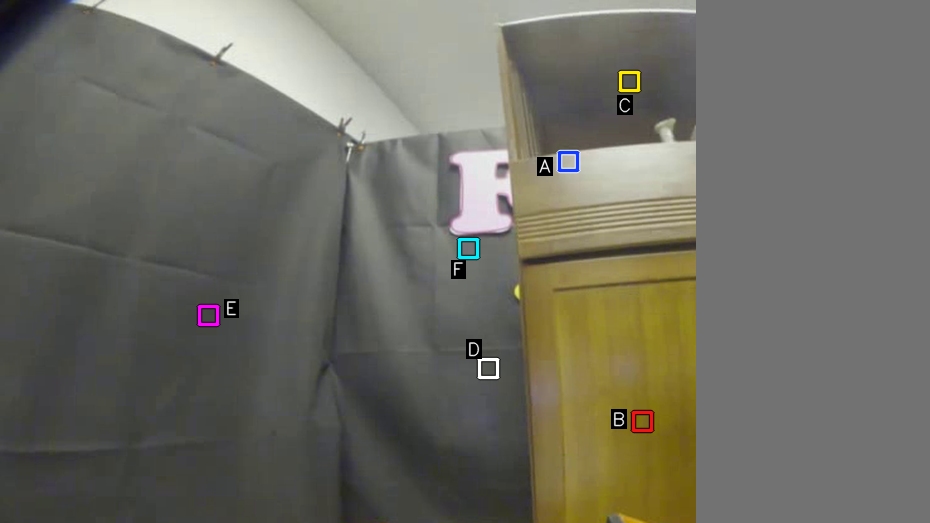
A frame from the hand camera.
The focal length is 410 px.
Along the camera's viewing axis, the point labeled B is 29.4 cm out.
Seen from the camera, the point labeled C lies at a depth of 65.5 cm.
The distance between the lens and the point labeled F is 115.0 cm.
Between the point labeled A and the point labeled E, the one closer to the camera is the point labeled A.
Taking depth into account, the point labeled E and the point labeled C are 114.5 cm apart.
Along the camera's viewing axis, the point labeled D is 99.9 cm out.
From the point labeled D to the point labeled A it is 74.4 cm.
